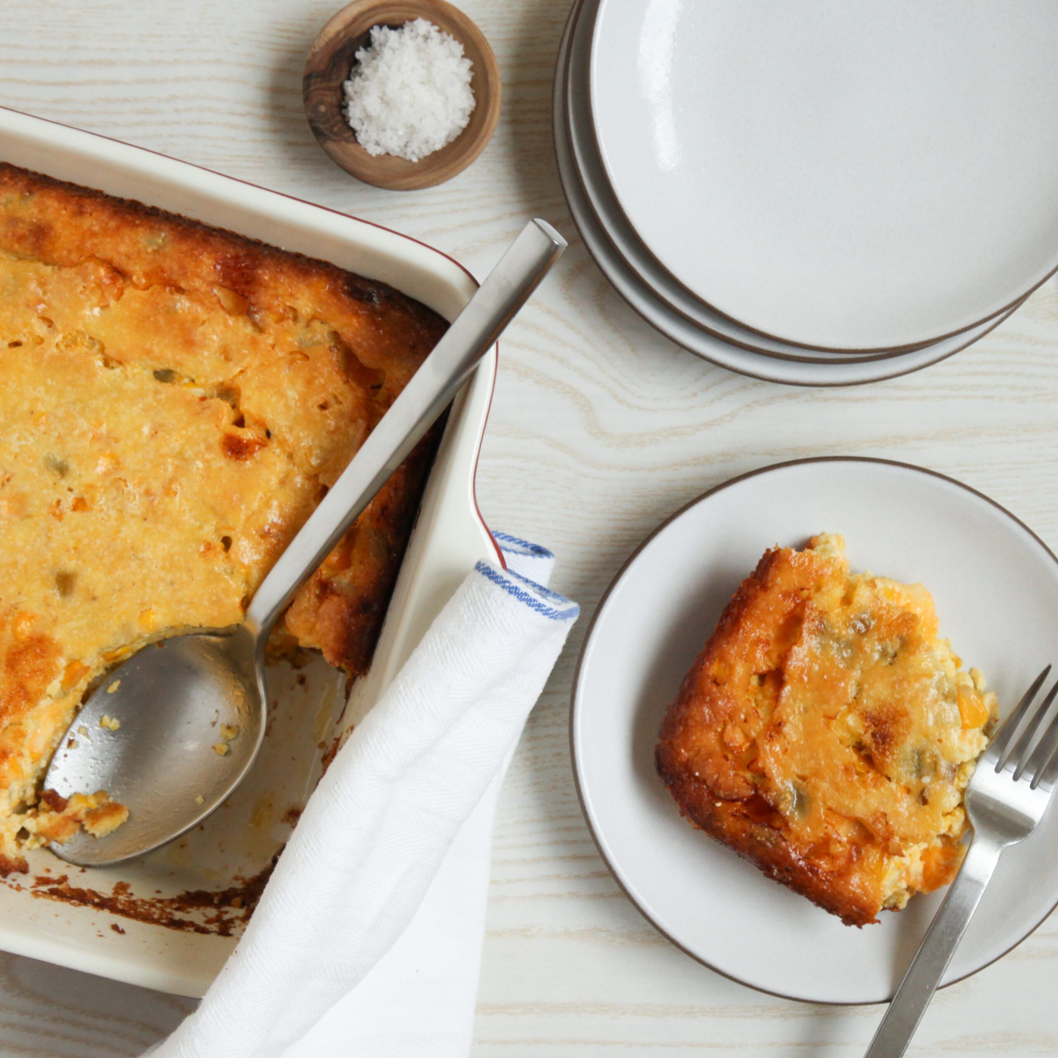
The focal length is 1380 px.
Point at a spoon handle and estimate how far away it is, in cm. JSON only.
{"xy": [411, 416], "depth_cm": 41.5}
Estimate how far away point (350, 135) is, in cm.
46.4
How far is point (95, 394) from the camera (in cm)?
43.2
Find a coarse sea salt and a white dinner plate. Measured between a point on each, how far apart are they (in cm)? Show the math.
Coarse sea salt: pixel (408, 91), depth ≈ 45.4 cm
White dinner plate: pixel (698, 334), depth ≈ 48.5 cm
Offset across the image ≈ 12.5 cm
Depth offset = 48.5 - 45.4 = 3.1 cm
Distance = √(offset across the image² + depth offset²) = √(12.5² + 3.1²) = 12.9 cm
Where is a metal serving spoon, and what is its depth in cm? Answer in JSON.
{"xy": [223, 670], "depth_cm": 44.7}
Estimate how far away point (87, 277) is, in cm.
43.3
